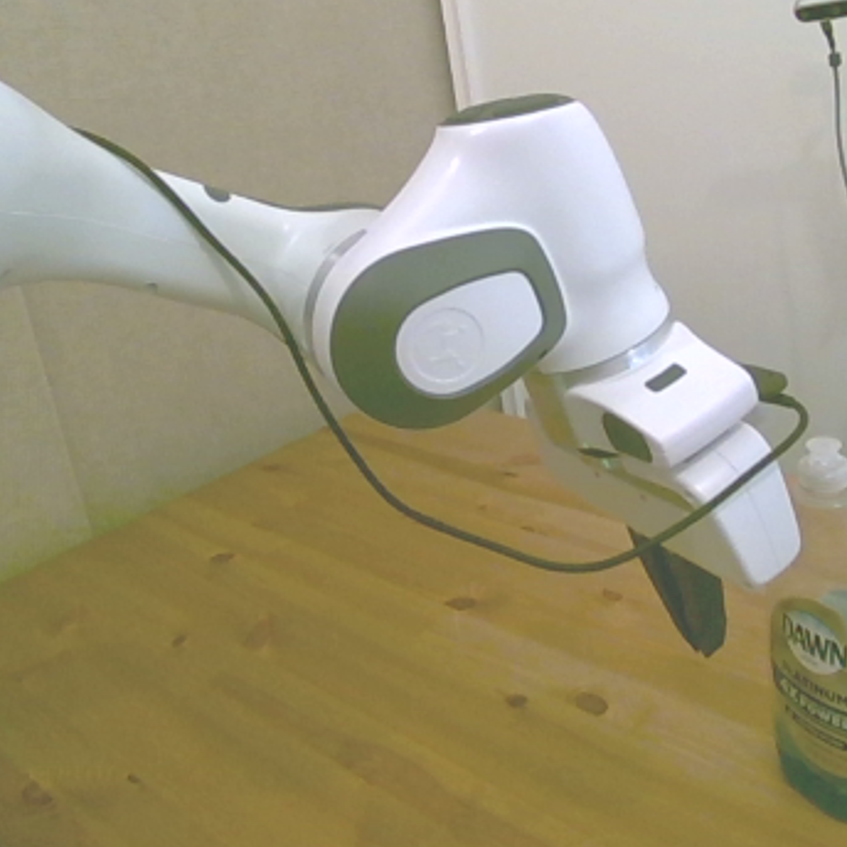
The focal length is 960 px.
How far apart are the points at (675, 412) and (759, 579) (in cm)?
9.2
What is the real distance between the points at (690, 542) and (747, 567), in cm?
4.5
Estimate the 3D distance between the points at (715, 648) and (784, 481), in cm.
16.2
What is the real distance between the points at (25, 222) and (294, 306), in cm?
13.5
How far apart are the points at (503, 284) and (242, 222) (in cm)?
15.9
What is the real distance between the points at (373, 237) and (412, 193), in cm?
2.8
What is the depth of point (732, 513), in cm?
45.1
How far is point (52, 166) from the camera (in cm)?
39.9
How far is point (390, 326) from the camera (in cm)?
41.2
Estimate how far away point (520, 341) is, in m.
0.436
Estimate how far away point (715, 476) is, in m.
0.451
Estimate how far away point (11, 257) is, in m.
0.388
